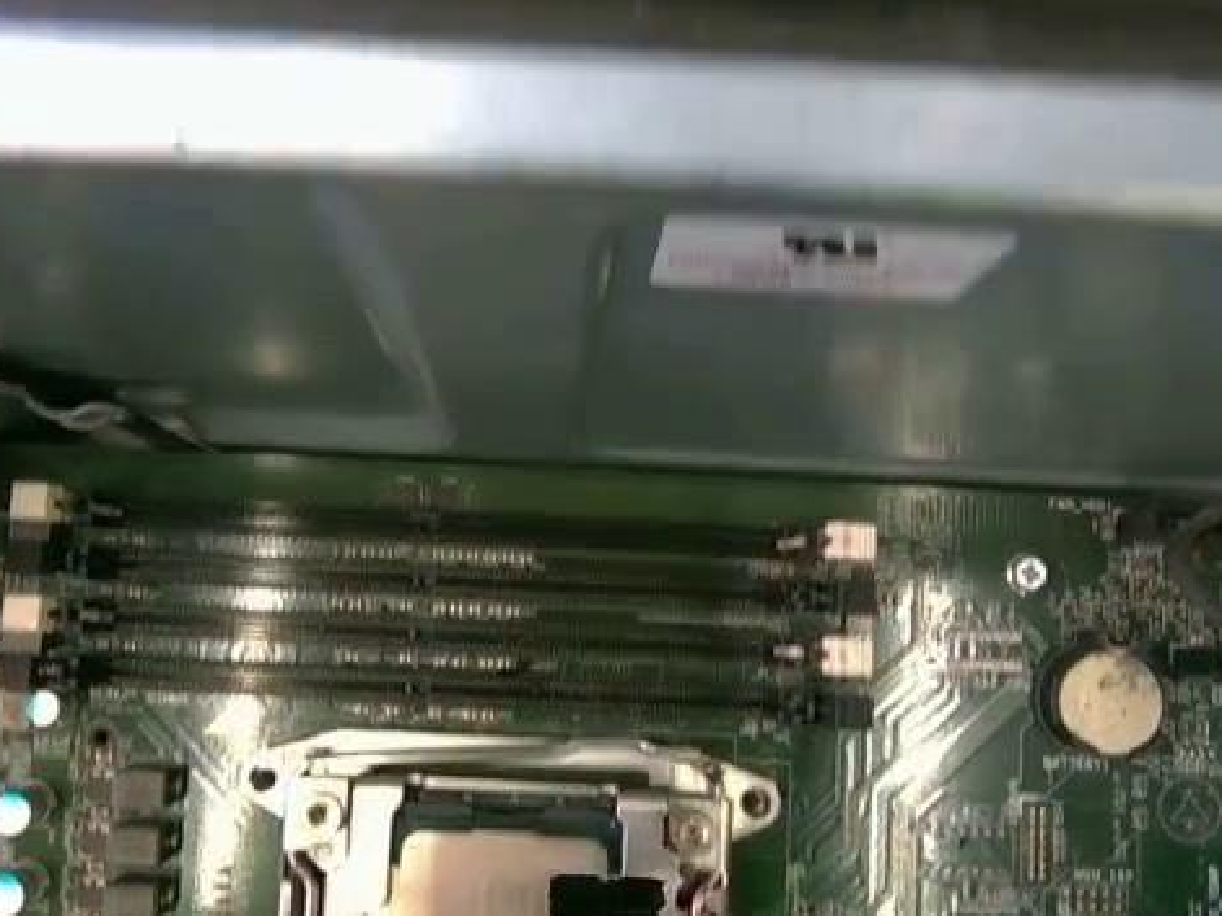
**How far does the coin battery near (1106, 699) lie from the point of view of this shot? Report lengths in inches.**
7.6 in.

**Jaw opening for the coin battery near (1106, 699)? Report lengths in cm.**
2.1 cm.

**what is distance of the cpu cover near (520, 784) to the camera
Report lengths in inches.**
7.6 in.

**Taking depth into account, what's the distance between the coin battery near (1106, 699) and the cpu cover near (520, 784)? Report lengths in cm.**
11.2 cm.

